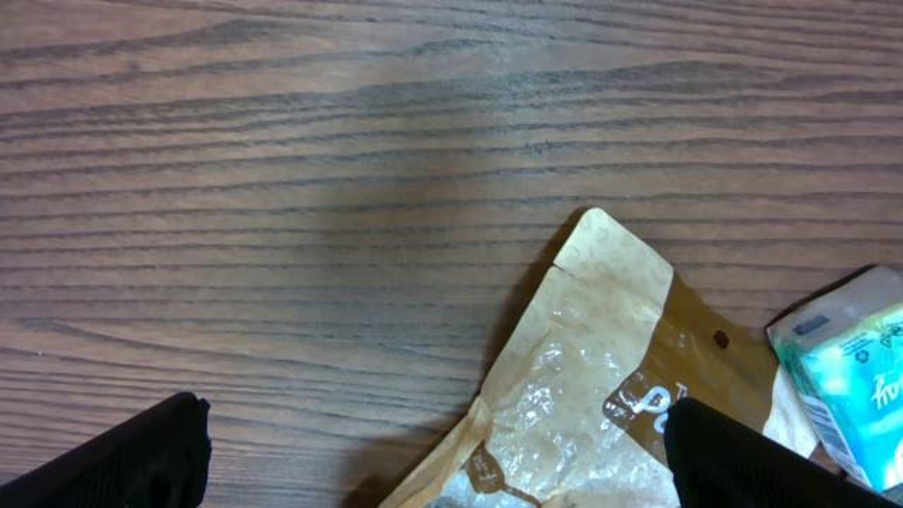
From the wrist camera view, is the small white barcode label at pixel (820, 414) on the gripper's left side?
no
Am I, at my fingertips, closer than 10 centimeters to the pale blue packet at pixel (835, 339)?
no
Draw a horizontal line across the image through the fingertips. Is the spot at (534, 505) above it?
No.
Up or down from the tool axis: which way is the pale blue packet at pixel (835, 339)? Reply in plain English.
For pointing at the pale blue packet at pixel (835, 339), the required vertical shift in gripper coordinates is down.
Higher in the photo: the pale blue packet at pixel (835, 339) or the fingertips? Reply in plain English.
The pale blue packet at pixel (835, 339) is higher in the photo.
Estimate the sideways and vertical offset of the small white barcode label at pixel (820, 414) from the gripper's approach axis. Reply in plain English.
To line the gripper up with the small white barcode label at pixel (820, 414) in its own frame, it should move 0.148 meters to the right and 0.062 meters down.
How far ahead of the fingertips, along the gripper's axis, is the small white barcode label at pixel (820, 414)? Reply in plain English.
The remaining forward travel before the fingers are even with the small white barcode label at pixel (820, 414) is 0.066 meters.
